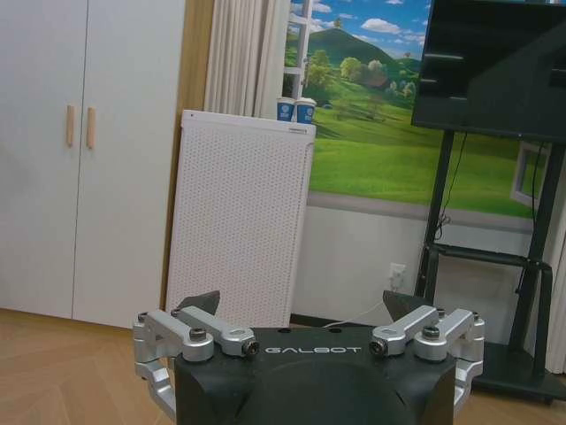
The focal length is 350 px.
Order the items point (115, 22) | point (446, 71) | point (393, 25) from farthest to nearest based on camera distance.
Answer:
point (393, 25), point (446, 71), point (115, 22)

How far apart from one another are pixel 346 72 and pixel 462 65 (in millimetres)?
559

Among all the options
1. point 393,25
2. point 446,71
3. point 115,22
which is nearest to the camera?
point 115,22

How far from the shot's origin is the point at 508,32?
1511mm

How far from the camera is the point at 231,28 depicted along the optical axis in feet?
5.63

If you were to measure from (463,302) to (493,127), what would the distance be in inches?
37.57

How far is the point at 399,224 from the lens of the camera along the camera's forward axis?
1.91m

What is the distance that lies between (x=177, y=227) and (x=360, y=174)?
99.6 cm

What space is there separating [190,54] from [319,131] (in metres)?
0.74

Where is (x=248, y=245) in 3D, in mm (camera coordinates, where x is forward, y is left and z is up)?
(1493, 150, -121)

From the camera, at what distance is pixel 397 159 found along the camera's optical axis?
1870 mm

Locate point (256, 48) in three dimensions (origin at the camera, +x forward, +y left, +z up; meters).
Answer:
(1.728, 0.136, 0.841)

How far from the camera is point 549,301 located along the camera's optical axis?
1.61 meters

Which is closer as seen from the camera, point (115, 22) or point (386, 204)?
point (115, 22)

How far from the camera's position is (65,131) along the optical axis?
1.47m

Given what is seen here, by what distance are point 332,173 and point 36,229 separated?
1439 millimetres

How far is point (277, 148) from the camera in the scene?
143.1 centimetres

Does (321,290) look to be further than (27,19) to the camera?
Yes

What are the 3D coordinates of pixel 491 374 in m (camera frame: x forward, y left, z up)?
(1.556, -0.931, -0.709)

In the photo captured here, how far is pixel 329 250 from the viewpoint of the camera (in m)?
1.96

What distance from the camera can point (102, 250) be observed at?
152.7 centimetres

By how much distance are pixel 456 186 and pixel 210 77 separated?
1406mm

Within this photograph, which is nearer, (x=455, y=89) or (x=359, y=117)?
(x=455, y=89)
